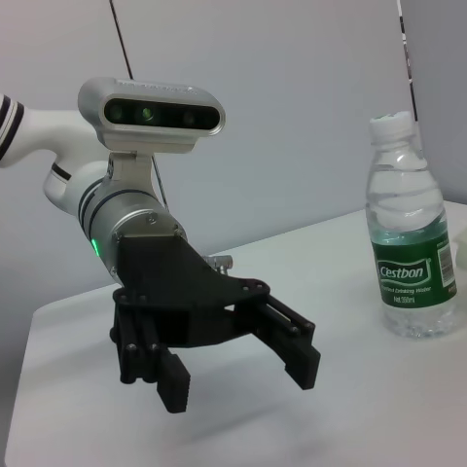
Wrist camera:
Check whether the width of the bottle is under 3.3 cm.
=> Nope
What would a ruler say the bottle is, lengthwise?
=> 17.7 cm
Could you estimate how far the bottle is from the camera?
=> 45.0 cm
